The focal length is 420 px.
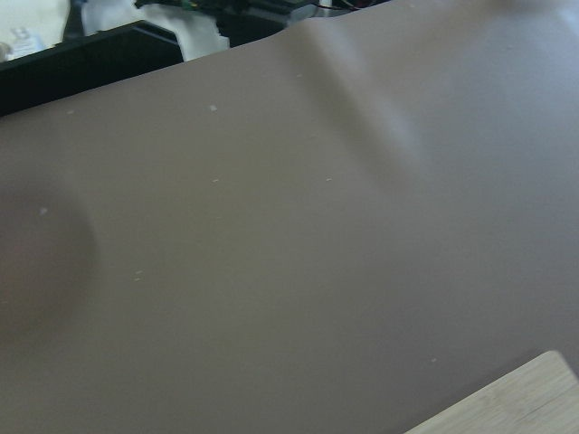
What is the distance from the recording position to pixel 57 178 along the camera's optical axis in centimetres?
45.0

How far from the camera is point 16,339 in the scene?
390 mm

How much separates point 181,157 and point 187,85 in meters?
0.098

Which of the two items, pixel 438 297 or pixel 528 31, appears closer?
pixel 438 297

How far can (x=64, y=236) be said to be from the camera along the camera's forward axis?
1.402 ft

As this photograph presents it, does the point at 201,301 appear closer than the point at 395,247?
Yes

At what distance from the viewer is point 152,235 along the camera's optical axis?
0.433 meters

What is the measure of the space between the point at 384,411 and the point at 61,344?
30.5 cm

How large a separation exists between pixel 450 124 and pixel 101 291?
428 millimetres

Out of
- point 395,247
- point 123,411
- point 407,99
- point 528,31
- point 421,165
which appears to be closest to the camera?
point 123,411

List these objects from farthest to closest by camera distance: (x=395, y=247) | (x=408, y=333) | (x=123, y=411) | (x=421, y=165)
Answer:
(x=421, y=165)
(x=395, y=247)
(x=408, y=333)
(x=123, y=411)

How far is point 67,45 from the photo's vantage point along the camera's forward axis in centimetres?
45.8

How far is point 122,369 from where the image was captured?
38.6 cm

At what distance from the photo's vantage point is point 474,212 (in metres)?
0.463

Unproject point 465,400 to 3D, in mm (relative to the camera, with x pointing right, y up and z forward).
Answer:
(158, -164, 378)

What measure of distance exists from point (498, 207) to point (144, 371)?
40.5 cm

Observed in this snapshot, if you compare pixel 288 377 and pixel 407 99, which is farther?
pixel 407 99

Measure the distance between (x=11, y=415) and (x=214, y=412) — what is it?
0.585 feet

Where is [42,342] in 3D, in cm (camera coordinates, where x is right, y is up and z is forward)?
(-23.1, -11.4, 39.0)

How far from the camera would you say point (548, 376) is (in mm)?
389

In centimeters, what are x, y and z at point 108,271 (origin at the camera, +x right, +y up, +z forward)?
(-18.0, -5.2, 41.7)

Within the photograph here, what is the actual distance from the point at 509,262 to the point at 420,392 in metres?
0.169

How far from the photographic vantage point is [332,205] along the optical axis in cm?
45.7
